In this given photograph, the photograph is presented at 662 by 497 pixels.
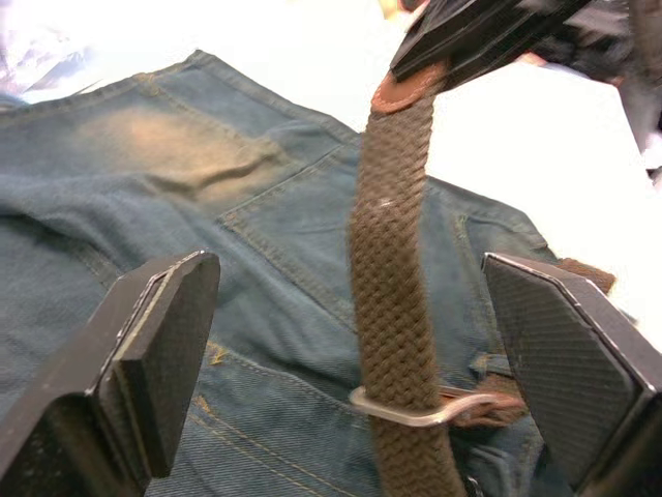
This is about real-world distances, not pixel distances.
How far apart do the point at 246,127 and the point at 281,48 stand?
0.689ft

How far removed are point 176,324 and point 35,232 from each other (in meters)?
0.266

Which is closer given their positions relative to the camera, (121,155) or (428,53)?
(428,53)

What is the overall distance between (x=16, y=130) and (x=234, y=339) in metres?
0.286

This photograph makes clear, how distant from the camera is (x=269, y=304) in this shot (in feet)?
0.852

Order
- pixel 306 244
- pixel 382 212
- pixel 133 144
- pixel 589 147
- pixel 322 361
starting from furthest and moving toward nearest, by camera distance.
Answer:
pixel 589 147 > pixel 133 144 > pixel 306 244 > pixel 322 361 > pixel 382 212

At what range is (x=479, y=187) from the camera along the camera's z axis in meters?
0.381

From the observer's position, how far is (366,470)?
0.195 metres

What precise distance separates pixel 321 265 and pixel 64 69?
29.6 centimetres

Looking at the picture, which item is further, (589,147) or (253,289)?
(589,147)

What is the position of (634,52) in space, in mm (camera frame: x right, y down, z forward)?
(108, -68, 141)

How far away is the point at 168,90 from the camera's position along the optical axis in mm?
430

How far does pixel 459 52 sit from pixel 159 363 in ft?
0.496

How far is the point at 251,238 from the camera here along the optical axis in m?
0.298

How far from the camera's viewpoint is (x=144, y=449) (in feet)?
0.220

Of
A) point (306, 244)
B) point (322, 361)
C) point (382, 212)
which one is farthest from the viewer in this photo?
point (306, 244)

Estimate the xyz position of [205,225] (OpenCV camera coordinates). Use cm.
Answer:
(-9.0, -1.6, 30.0)

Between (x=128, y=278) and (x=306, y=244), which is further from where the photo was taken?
(x=306, y=244)

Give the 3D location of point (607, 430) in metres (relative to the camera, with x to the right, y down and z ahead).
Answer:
(0.043, 0.028, 0.062)

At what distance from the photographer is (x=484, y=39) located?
0.153m

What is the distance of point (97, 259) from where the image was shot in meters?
0.264

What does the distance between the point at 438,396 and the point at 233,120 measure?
356mm

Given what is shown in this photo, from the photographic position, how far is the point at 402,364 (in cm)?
13.5
